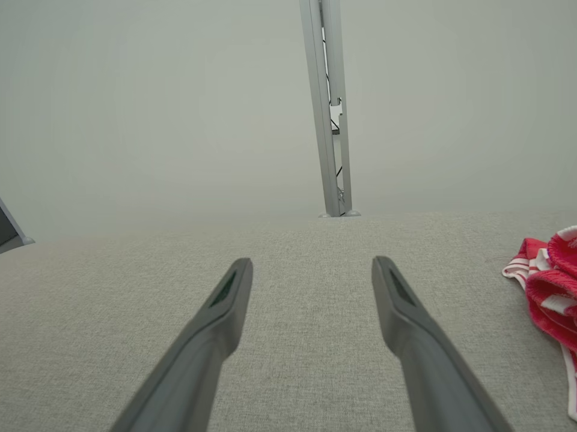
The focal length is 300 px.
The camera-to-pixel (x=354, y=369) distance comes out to twenty centimetres.
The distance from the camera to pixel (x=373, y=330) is twenty-three centimetres.
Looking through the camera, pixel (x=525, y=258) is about twenty-five centimetres away.
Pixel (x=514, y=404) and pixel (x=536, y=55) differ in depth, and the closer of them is pixel (x=514, y=404).
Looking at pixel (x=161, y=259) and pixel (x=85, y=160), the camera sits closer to pixel (x=161, y=259).
